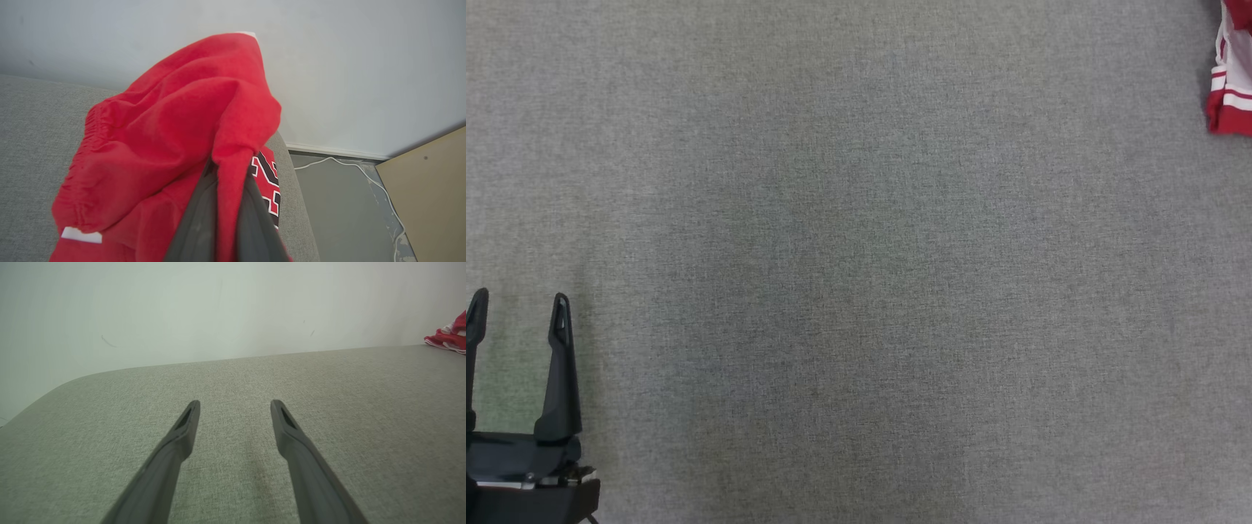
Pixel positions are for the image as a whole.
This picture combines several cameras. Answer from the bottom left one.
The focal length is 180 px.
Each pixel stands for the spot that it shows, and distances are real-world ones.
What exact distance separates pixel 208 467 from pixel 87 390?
250 mm

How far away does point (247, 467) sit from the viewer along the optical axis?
13.5cm

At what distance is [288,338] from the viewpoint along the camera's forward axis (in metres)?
0.507

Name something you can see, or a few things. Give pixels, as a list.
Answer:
- garment (446, 338)

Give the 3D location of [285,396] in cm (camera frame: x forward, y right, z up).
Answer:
(20.9, 6.3, -1.0)

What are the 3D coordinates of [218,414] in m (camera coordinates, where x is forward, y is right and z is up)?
(0.188, -0.015, -0.029)

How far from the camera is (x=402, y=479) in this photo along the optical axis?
0.392 ft

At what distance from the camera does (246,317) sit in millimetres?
463

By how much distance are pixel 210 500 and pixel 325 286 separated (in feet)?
1.774

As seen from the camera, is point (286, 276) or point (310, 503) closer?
point (310, 503)

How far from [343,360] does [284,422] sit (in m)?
0.284

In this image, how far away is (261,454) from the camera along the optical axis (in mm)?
144

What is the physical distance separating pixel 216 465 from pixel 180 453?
0.068 m

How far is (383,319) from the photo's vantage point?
516 millimetres

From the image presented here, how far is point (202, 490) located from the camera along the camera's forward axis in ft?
0.403

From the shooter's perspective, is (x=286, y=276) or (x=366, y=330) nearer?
(x=286, y=276)

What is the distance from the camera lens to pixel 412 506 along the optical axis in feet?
0.347

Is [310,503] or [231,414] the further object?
[231,414]
